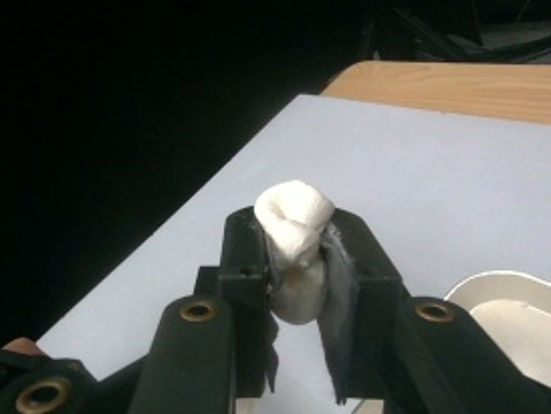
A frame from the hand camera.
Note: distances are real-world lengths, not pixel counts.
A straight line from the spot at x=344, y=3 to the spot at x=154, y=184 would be 29.0 in long.
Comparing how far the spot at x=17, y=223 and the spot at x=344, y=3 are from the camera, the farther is the spot at x=344, y=3.
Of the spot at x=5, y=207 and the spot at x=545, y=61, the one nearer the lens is the spot at x=5, y=207.
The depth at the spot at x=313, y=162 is 17.2 in.
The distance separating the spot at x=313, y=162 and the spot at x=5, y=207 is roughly 24.6 in.
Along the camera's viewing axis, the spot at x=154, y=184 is 36.9 in out.
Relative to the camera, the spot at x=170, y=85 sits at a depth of 36.1 in.
